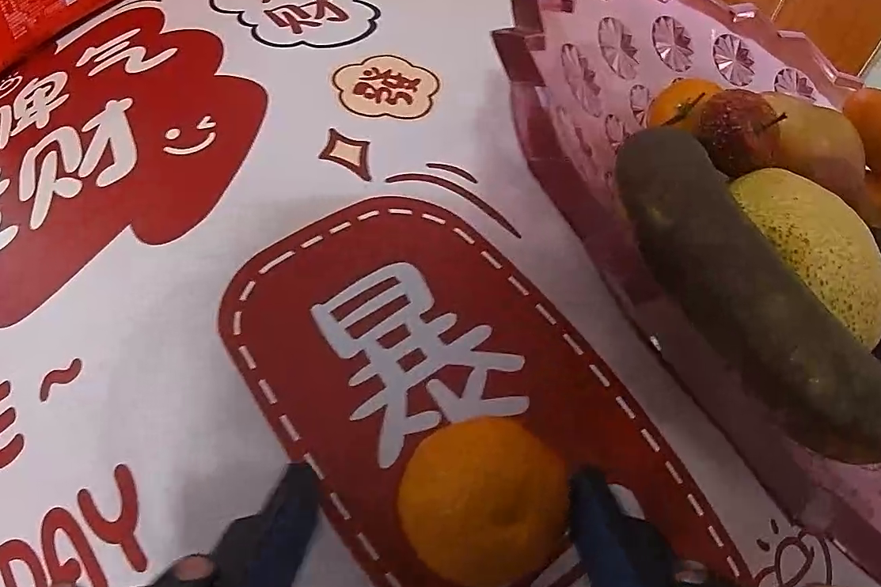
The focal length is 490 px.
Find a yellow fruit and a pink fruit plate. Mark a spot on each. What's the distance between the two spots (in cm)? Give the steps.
Yellow fruit: at (484, 501), depth ≈ 9.7 cm
Pink fruit plate: at (590, 51), depth ≈ 15.5 cm
Offset in the image plane ≈ 15.4 cm
Depth offset = 15.5 - 9.7 = 5.8 cm
Distance = √(offset in the image plane² + depth offset²) = √(15.4² + 5.8²) = 16.5 cm
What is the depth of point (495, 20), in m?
0.243
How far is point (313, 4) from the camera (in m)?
0.240
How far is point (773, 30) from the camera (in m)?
0.173
